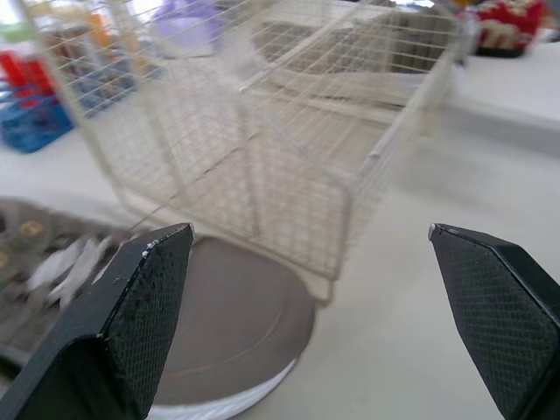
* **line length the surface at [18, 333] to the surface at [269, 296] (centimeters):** 13.2
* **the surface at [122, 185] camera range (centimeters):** 32.3
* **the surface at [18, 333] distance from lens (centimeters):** 17.5
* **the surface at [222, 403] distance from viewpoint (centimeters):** 16.2
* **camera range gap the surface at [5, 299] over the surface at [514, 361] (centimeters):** 11.5
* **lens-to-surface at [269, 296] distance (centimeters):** 19.5
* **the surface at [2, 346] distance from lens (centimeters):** 17.7
